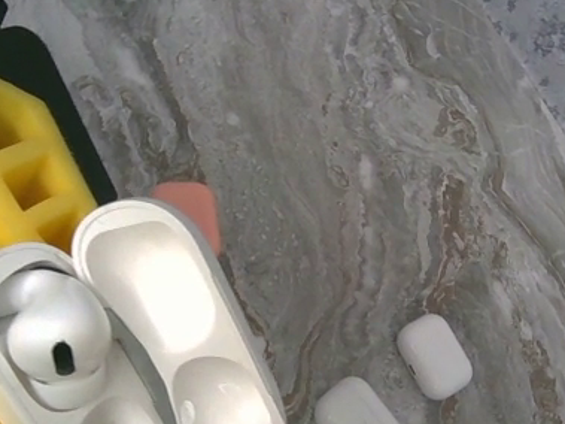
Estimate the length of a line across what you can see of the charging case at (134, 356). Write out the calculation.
Actual span ~ 4.3 cm
Endpoints: (0, 420), (238, 307)
Apparent span = sqrt((238 - 0)**2 + (420 - 307)**2) = 263 px
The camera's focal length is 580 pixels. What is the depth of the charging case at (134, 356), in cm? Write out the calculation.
Distance = focal length * actual span / apparent span = 580 * 4.3 / 263 = 9.5 cm
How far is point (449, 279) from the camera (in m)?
0.47
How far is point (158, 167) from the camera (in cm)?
40.8
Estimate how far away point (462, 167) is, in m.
0.53
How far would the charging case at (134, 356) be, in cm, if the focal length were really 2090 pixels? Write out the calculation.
Distance = focal length * actual span / apparent span = 2090 * 4.3 / 263 = 34.2 cm
